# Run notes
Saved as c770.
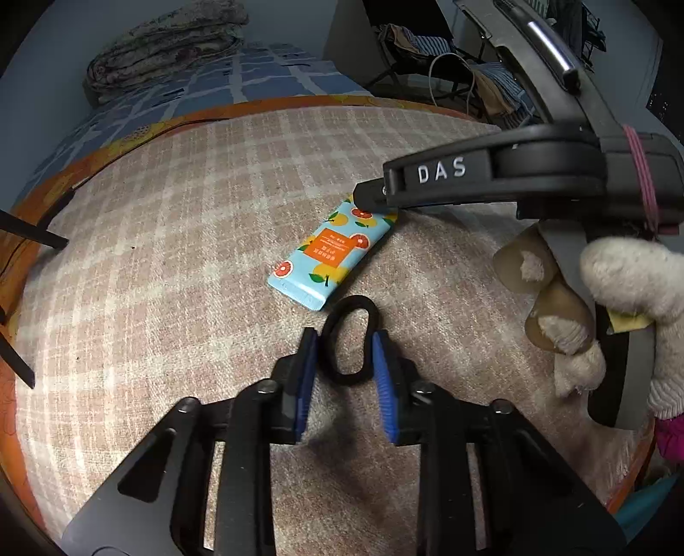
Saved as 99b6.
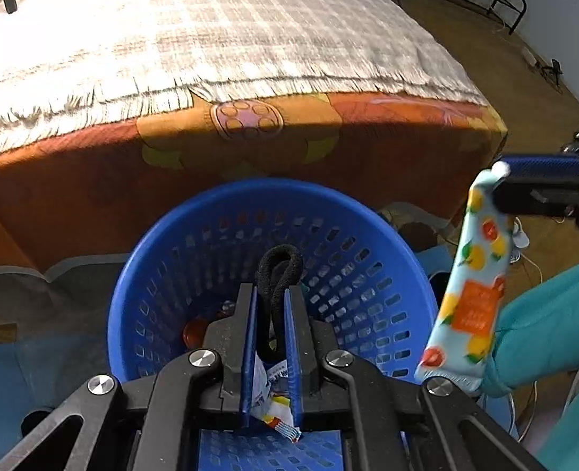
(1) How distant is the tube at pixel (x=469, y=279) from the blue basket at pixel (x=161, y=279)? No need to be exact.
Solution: 0.23 m
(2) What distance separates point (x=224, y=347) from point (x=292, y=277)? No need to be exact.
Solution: 0.05 m
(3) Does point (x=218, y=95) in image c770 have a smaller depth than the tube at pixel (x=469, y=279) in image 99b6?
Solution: no
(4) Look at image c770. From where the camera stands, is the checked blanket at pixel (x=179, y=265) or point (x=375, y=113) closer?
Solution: the checked blanket at pixel (x=179, y=265)
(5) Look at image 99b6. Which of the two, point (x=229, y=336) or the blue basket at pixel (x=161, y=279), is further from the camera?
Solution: the blue basket at pixel (x=161, y=279)
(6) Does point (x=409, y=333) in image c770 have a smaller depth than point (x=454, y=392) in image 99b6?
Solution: no
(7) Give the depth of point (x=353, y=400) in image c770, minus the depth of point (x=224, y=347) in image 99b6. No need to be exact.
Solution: 0.02 m
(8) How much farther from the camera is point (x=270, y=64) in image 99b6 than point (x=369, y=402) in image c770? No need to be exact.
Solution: 0.15 m
